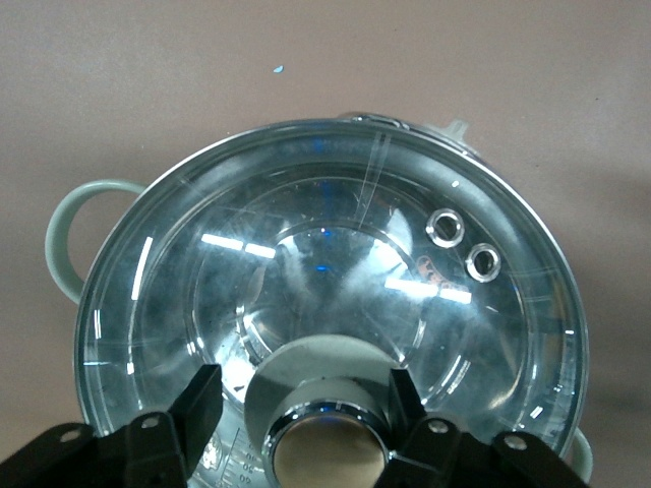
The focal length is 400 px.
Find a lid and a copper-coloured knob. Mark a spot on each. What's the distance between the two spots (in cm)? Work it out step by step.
Lid: at (336, 254), depth ~ 26.8 cm
Copper-coloured knob: at (326, 453), depth ~ 12.9 cm
Difference across the image ~ 6.3 cm
Depth difference = 26.8 - 12.9 = 13.9 cm
Total distance = sqrt(difference across the image**2 + depth difference**2) = sqrt(6.3**2 + 13.9**2) = 15.3 cm
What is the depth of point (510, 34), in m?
0.28
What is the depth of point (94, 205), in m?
0.31
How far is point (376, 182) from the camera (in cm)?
19.5
